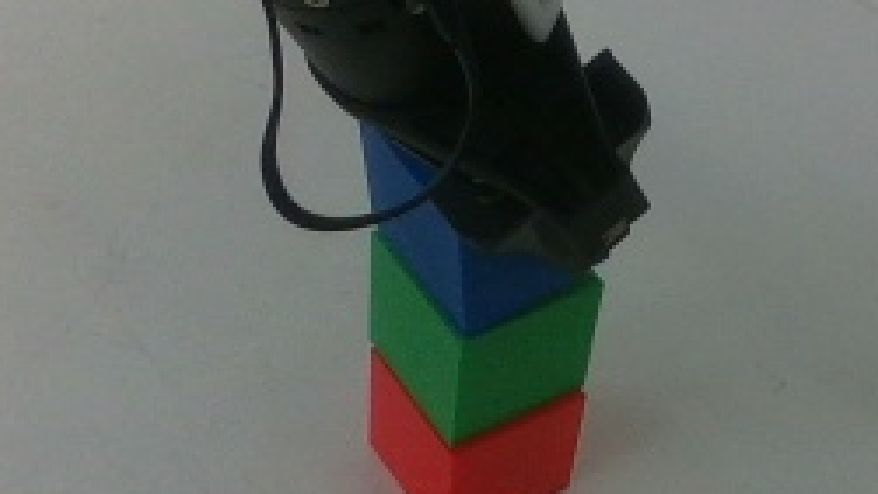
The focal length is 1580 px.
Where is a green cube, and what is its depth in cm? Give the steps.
Position in the image: (494, 376)
Opposite edges: (373, 331), (586, 371)
Span in the image = √((586 - 373)² + (371 - 331)²) = 217 px
Actual span ≈ 6.7 cm
Distance = focal length × actual span / span in the image = 1580 × 6.7 / 217 = 48.8 cm
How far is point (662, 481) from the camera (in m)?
0.56
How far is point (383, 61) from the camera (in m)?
0.34
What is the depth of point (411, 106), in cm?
35.0
